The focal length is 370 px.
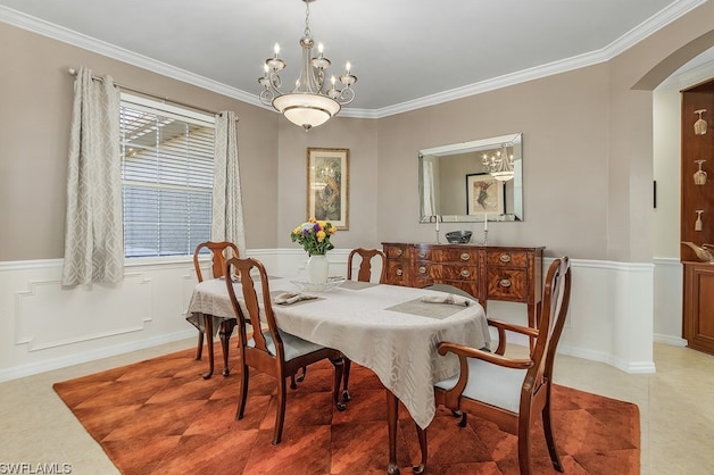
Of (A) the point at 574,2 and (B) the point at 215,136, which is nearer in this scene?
(A) the point at 574,2

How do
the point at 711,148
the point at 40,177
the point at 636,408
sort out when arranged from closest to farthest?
1. the point at 636,408
2. the point at 40,177
3. the point at 711,148

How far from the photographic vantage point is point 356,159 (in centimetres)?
497

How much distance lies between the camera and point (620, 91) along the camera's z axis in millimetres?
3193

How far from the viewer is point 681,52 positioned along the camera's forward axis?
2.71 metres

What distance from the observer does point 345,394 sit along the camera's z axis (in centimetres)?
254

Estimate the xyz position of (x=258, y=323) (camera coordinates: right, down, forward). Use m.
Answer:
(-0.57, 0.50, 2.14)

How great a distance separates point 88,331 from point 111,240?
2.77 feet

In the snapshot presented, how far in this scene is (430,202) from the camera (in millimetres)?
4446

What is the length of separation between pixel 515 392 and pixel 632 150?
2679mm

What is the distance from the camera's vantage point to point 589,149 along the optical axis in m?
3.42

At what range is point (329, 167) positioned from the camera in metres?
4.90

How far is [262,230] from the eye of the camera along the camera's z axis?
4688mm

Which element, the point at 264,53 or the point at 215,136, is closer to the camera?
the point at 264,53

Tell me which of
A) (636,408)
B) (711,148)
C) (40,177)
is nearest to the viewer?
(636,408)

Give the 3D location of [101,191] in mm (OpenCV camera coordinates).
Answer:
(-2257, -408, 3246)

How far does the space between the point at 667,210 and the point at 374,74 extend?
3.46 meters

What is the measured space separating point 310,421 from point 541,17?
3372 mm

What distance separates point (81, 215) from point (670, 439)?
450cm

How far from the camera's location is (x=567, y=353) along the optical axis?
11.6ft

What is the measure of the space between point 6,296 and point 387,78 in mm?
3931

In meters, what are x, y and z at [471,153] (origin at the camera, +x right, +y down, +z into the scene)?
(1.30, -0.95, 4.14)
